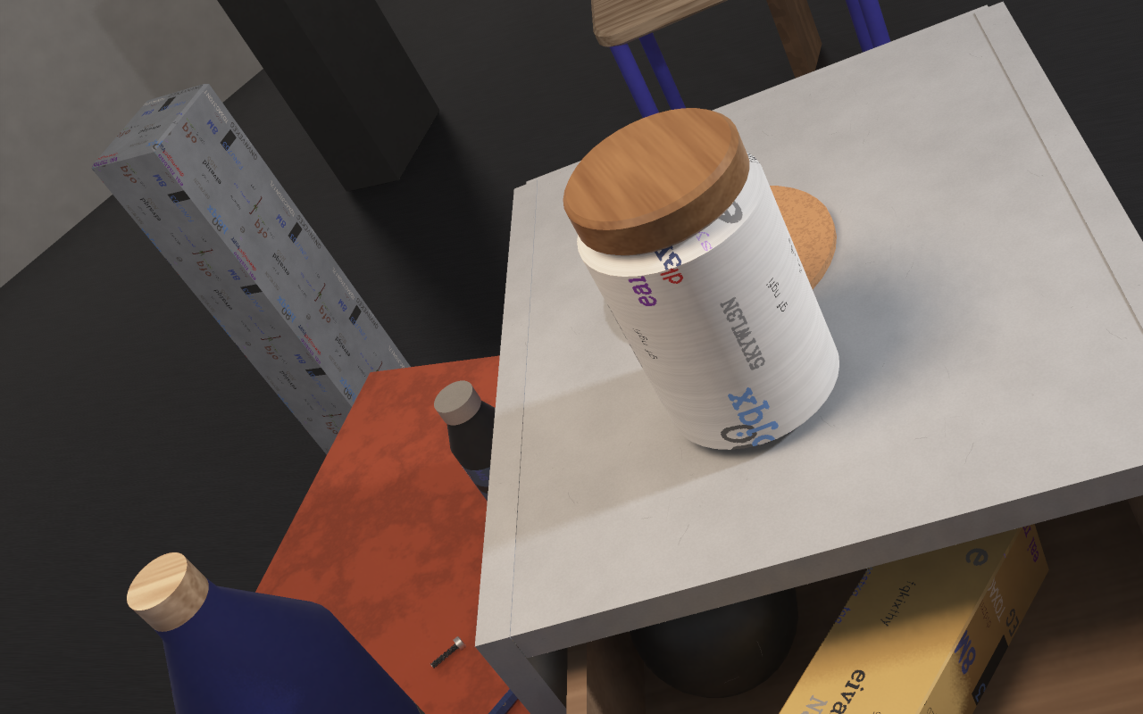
Give the depth of the bolt near (449, 651) relative to the camera. No need to be exact.
Answer: 855 millimeters
the spot at pixel (106, 156) or the jar near (703, 278) nearer to camera
Answer: the jar near (703, 278)
how about the spot at pixel (683, 394), is it farther than 200 millimeters from the camera
(Y/N)
Answer: Y
So how far is the jar near (703, 278) from the bolt near (449, 651)? No need to be exact.
Answer: 520 millimeters
